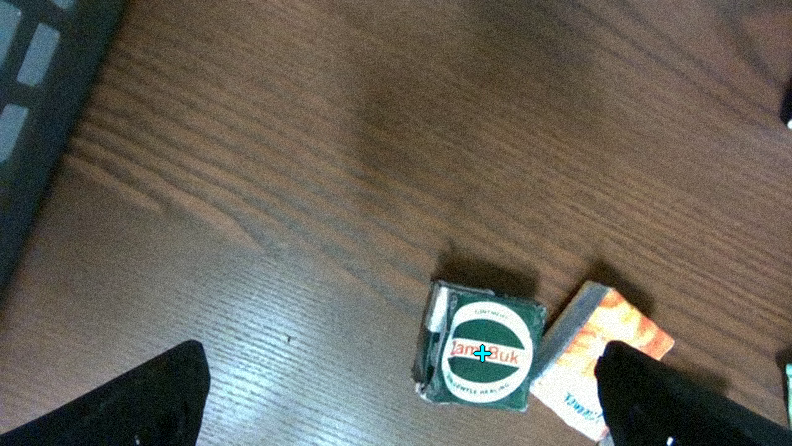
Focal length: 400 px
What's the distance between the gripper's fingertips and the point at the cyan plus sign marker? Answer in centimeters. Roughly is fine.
roughly 13 cm
